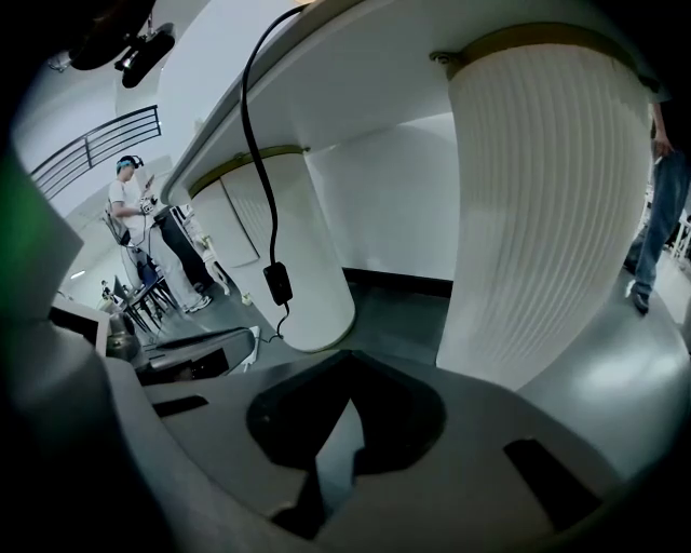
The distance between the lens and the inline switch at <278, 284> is 8 inches.
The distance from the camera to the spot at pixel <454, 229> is 21 inches.
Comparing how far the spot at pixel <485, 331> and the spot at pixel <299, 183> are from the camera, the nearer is the spot at pixel <485, 331>.
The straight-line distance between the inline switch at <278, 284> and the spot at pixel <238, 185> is 12 inches.
